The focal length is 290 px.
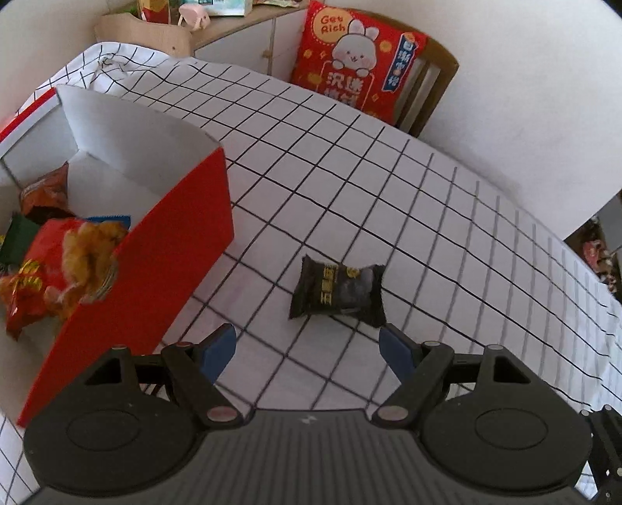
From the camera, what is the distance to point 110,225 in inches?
6.80

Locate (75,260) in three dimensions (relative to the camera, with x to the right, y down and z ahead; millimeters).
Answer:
(-142, 1, 136)

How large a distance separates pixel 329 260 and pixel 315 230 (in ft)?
0.107

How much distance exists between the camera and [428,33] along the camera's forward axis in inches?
24.91

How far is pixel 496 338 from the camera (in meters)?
0.246

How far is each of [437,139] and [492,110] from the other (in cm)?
24.9

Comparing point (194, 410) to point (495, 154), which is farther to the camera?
point (495, 154)

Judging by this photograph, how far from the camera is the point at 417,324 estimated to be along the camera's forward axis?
0.243 metres

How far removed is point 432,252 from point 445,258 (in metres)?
0.016

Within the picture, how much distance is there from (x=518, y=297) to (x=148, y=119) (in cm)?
40.8

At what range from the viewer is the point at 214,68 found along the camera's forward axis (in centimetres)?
38.6

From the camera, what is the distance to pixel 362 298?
218 millimetres

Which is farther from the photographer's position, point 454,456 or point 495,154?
point 495,154

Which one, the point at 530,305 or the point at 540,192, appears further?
the point at 540,192

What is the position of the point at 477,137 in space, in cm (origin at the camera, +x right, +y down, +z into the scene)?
(59.3, -42.6, 83.6)

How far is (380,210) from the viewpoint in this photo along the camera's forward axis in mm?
295

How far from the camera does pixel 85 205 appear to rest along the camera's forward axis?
0.243m

